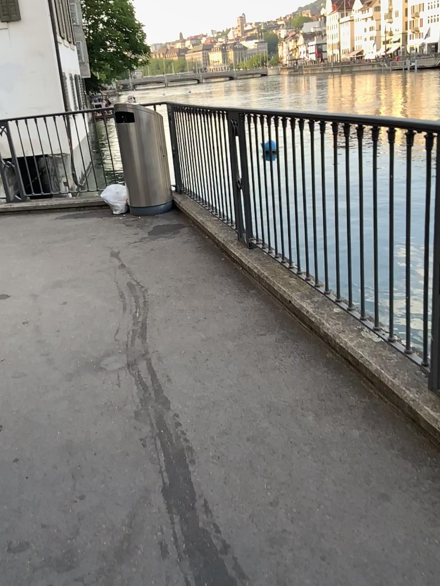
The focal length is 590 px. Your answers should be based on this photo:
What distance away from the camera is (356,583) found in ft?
5.53

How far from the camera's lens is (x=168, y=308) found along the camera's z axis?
3.68m

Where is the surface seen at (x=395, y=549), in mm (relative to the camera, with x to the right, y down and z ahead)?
(516, 755, 1780)

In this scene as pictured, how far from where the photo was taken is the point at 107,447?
7.86 feet

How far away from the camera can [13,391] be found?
2.87 metres

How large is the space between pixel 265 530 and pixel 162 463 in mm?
521

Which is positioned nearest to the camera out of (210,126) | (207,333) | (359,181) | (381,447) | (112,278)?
(381,447)

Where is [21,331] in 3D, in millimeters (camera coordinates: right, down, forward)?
(-1210, 232, 3583)

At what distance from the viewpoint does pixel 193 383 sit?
2.80 meters

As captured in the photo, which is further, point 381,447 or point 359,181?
point 359,181

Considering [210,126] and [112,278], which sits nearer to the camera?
[112,278]

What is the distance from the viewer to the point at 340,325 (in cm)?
303

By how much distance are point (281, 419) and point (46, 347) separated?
1.52m

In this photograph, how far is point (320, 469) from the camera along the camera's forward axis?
2.15 metres

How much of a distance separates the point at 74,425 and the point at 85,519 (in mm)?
598

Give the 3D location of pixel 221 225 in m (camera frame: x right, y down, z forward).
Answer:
(0.01, -0.55, 4.84)

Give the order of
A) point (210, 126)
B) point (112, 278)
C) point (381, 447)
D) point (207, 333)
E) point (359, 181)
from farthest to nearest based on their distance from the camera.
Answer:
point (210, 126)
point (112, 278)
point (207, 333)
point (359, 181)
point (381, 447)

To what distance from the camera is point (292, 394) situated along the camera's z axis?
2.64 metres

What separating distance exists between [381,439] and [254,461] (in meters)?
0.49

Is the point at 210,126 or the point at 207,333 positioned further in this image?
the point at 210,126

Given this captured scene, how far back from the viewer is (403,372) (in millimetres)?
2431

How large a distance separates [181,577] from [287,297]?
202cm

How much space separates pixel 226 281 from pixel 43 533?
2384mm
